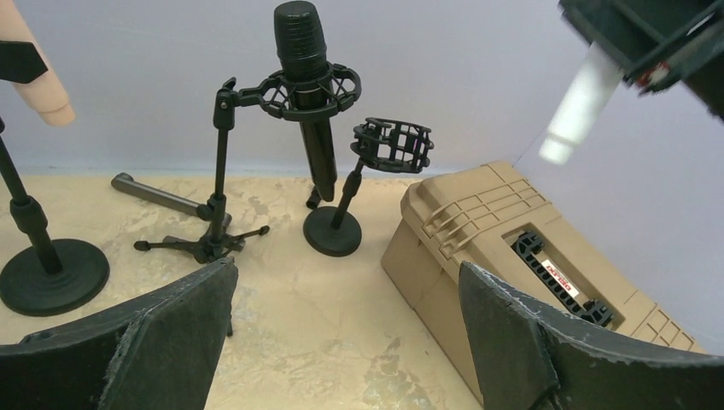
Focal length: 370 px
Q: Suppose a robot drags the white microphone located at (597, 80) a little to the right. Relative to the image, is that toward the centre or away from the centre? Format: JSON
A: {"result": "away from the centre"}
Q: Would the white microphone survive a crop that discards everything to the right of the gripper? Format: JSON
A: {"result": "no"}
